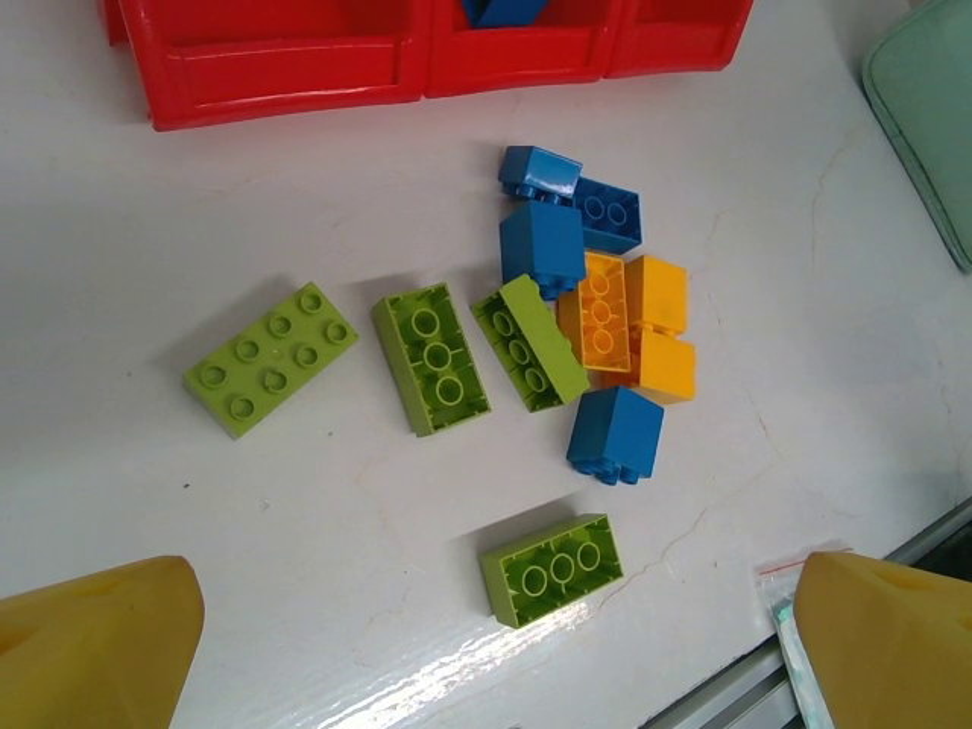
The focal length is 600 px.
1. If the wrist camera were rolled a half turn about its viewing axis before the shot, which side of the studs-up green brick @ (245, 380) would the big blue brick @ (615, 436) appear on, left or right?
left
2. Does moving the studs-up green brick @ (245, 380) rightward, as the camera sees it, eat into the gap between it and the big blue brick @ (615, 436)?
yes
